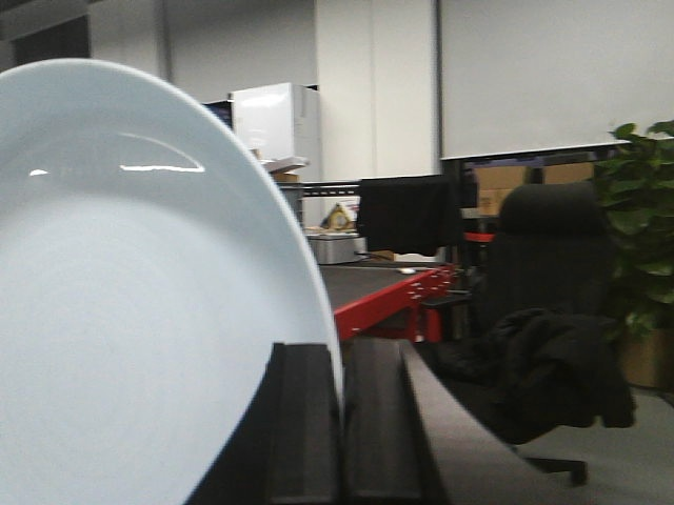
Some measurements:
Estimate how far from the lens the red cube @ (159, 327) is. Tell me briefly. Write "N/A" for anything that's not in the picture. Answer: N/A
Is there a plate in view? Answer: yes
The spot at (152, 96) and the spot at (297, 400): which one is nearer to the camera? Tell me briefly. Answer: Should be the spot at (297, 400).
